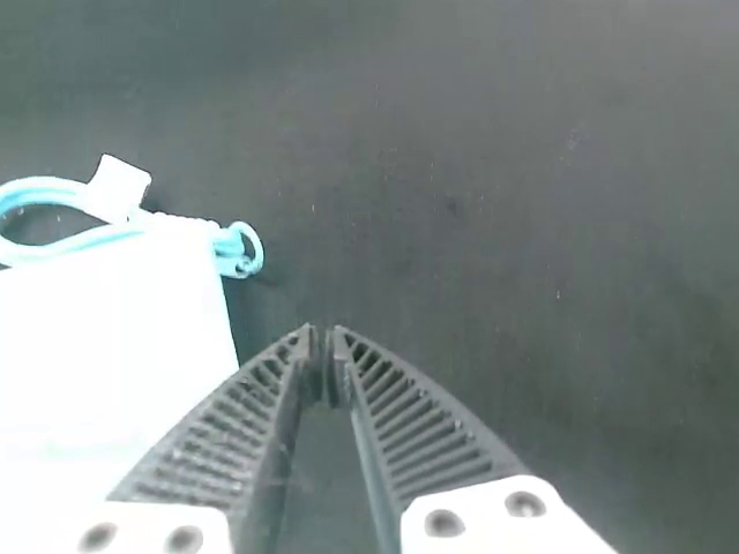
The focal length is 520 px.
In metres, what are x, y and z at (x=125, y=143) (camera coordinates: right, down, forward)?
(-0.136, -0.073, 0.301)

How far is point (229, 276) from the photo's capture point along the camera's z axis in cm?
25.1

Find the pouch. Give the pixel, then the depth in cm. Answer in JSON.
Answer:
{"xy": [104, 335], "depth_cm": 22.2}

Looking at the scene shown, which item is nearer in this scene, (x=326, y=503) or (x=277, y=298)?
(x=326, y=503)

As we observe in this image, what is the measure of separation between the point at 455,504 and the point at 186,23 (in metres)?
0.380

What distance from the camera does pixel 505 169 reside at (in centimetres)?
28.9

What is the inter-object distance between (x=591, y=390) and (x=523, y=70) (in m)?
0.214

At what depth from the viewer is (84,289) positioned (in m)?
0.227

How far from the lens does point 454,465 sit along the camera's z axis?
9.0cm

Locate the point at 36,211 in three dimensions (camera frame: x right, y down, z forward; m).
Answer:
(-0.170, -0.031, 0.274)

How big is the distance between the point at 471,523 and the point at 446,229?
200 millimetres

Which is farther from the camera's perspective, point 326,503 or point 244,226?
point 244,226

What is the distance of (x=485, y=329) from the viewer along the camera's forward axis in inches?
9.19

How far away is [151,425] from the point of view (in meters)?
0.202

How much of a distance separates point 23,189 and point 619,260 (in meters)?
0.300

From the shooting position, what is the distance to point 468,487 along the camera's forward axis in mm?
85

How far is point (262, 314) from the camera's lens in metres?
0.239

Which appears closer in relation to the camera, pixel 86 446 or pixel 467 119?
pixel 86 446
